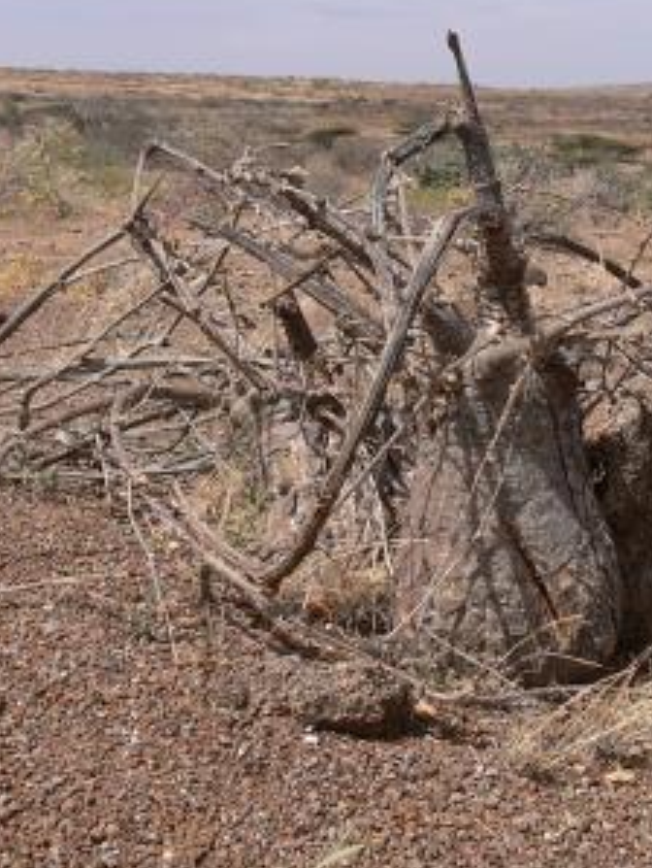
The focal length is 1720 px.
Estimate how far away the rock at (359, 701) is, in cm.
277.9
